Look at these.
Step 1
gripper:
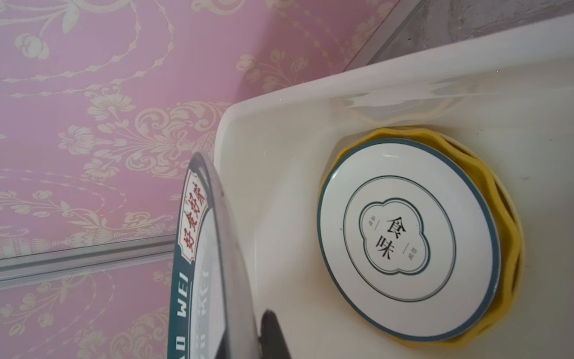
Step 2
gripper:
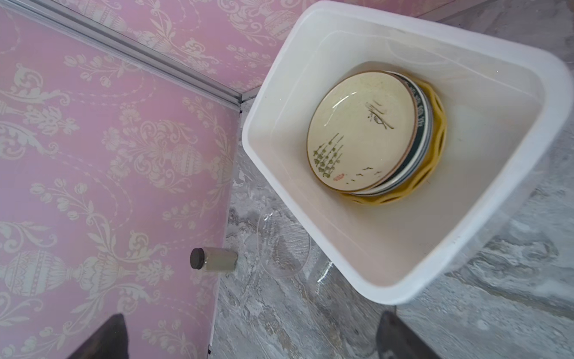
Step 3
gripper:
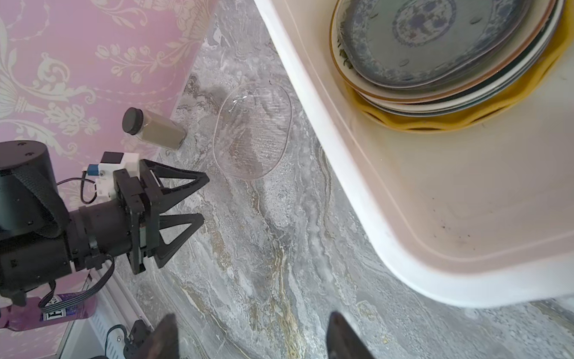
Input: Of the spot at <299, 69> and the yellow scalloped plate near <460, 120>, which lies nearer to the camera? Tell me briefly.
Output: Going with the spot at <299, 69>.
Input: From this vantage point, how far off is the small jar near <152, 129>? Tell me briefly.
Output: About 0.472 meters from the camera.
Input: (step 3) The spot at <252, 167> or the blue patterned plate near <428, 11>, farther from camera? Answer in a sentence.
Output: The spot at <252, 167> lies farther out.
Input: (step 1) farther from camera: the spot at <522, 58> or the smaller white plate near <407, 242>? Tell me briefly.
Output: The smaller white plate near <407, 242>, by depth.
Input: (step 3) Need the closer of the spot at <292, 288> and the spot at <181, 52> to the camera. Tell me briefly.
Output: the spot at <292, 288>
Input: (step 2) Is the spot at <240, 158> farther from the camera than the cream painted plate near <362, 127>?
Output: Yep
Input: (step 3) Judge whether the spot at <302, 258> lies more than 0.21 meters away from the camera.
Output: Yep
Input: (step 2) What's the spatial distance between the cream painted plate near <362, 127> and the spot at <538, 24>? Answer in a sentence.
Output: I get 0.231 meters.
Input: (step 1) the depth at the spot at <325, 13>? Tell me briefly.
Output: Maybe 0.321 meters.
